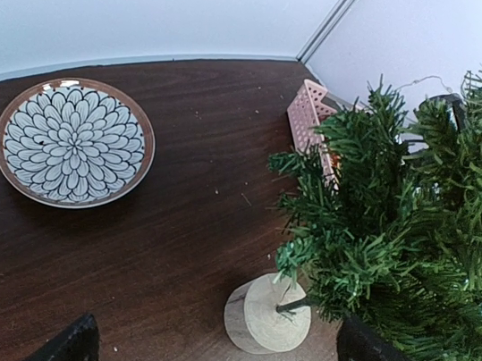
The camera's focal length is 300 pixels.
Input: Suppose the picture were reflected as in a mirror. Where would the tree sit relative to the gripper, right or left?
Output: left
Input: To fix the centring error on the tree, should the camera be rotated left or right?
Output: right
